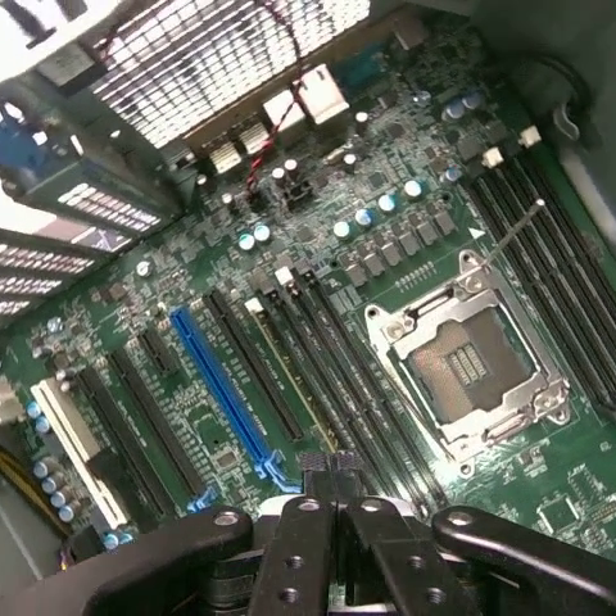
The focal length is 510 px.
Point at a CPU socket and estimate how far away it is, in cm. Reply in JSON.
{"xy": [463, 353], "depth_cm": 26.1}
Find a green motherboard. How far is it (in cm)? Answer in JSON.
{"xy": [272, 288], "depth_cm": 24.9}
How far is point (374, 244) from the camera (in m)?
0.26
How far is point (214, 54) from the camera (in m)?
0.19
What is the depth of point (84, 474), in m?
0.26
